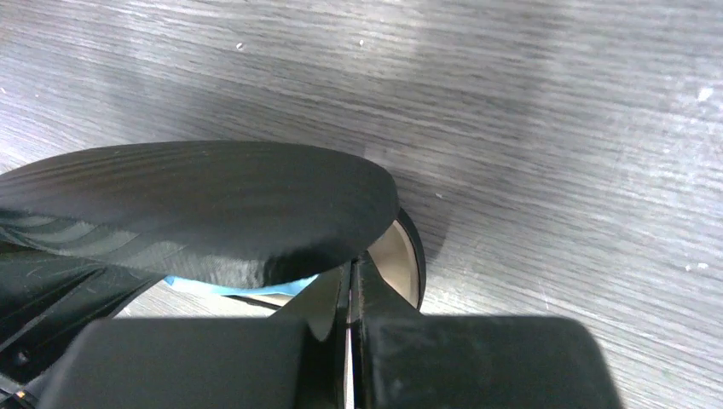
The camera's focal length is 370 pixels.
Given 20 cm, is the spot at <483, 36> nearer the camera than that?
yes
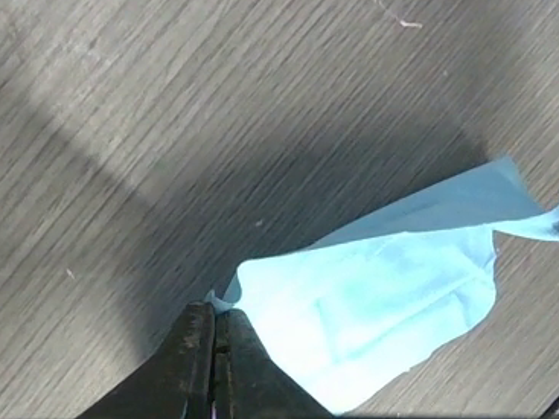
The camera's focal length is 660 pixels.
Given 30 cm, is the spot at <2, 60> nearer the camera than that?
yes
